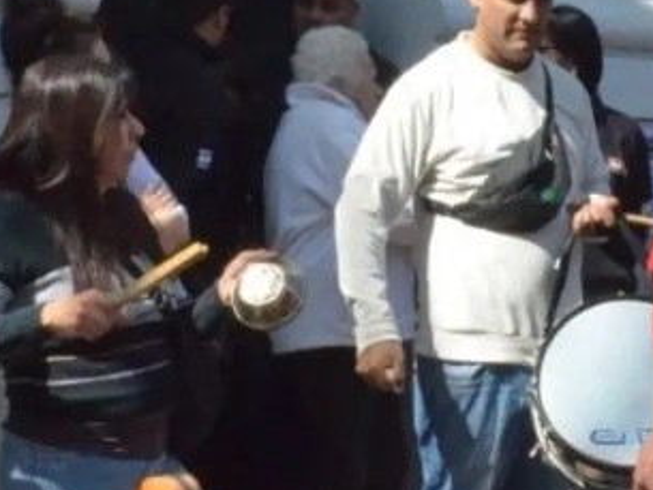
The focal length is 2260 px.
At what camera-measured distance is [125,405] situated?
14.6 ft

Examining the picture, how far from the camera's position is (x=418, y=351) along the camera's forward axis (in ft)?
17.1

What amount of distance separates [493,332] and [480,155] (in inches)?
16.0

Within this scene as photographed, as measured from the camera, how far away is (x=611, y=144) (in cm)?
631

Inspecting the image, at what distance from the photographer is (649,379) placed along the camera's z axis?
4497mm

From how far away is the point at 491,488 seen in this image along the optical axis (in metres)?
5.08

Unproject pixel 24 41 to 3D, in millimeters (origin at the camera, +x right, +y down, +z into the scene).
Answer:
(-719, -484, 5398)

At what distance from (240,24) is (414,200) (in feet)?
7.05

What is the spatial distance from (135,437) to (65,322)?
0.37 metres

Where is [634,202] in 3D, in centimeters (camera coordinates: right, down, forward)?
(86, -12, 636)

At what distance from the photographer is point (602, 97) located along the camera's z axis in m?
6.87

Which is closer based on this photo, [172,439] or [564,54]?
[172,439]

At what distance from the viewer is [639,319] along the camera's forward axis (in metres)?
4.55

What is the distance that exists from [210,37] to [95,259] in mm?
1583

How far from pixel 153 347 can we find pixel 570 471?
2.85 feet

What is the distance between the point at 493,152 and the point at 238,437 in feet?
4.52

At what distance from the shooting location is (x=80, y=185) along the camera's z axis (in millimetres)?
4514

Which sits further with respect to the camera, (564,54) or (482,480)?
(564,54)

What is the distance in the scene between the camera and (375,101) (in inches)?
245

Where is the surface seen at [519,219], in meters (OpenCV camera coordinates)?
(0.44, -0.06, 5.18)
